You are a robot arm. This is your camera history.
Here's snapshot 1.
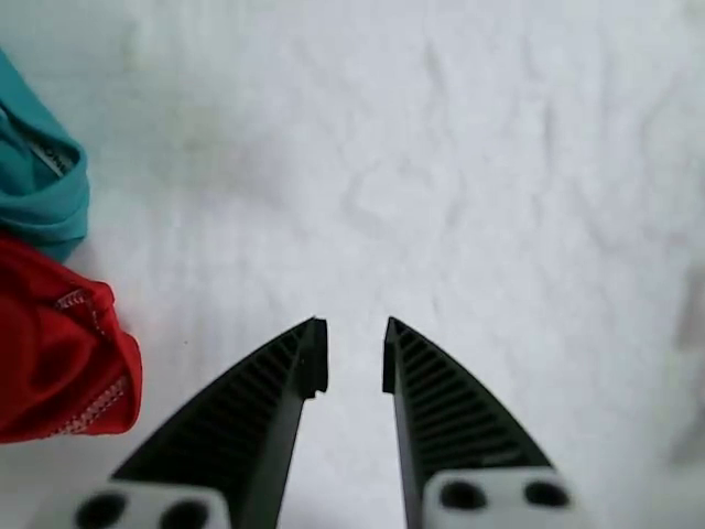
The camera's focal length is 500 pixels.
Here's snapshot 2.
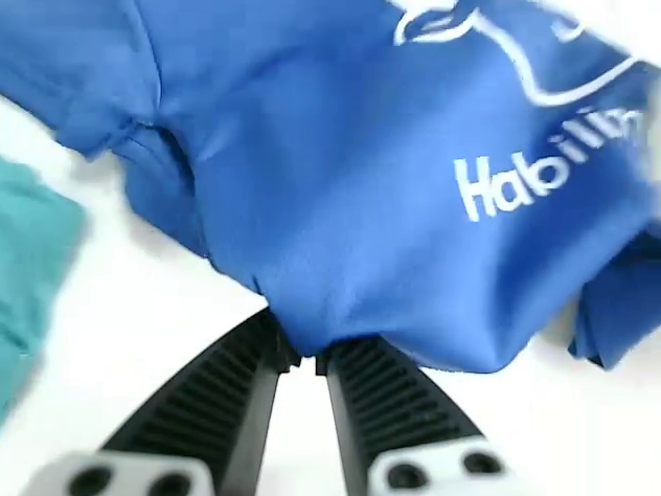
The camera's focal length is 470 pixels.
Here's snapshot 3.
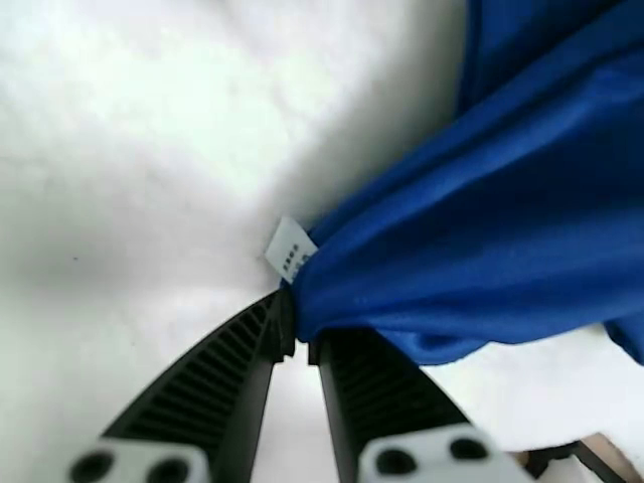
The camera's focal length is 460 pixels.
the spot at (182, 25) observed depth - 95 mm.
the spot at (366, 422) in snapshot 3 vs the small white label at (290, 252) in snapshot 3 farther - The small white label at (290, 252) in snapshot 3.
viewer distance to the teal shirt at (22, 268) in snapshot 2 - 215 mm.
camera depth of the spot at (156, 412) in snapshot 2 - 87 mm.
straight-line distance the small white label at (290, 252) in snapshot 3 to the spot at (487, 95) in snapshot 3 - 59 mm.
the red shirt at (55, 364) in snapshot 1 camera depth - 152 mm.
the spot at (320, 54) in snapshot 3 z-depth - 100 mm.
